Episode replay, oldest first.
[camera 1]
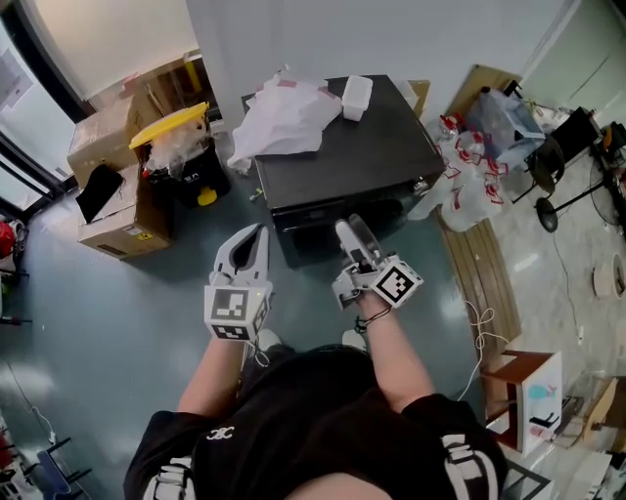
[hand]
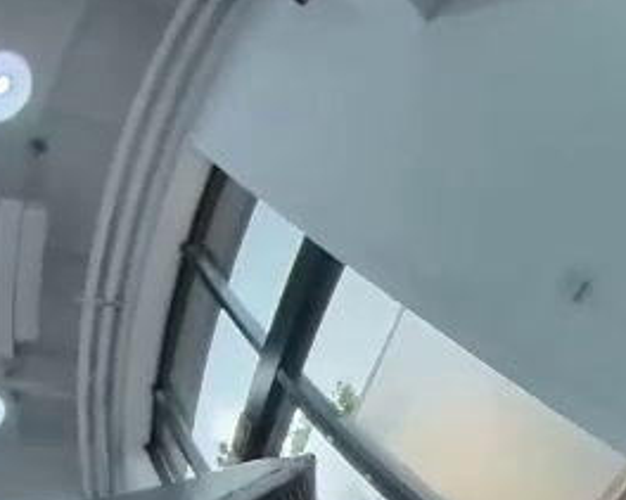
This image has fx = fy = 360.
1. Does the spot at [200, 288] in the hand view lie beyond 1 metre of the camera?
yes
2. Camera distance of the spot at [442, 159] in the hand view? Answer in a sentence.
The camera is 1.29 metres from the spot at [442, 159] in the hand view.
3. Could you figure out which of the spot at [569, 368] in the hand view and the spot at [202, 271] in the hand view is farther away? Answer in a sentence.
The farther one is the spot at [202, 271] in the hand view.
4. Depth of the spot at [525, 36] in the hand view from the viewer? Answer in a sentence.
It's roughly 1.11 metres from the lens.
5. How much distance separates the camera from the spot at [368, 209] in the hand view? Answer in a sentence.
It's about 1.53 metres away.
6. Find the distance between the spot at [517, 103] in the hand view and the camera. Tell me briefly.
Around 1.09 metres.
